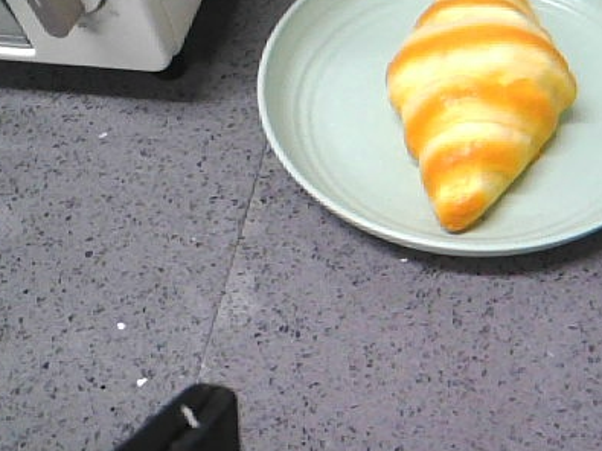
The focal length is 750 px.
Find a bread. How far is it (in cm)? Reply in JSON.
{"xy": [479, 78], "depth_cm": 31.2}
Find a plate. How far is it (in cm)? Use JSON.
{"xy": [333, 130], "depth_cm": 35.3}
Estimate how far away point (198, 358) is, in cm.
29.3
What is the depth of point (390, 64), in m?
0.34
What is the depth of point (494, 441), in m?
0.27
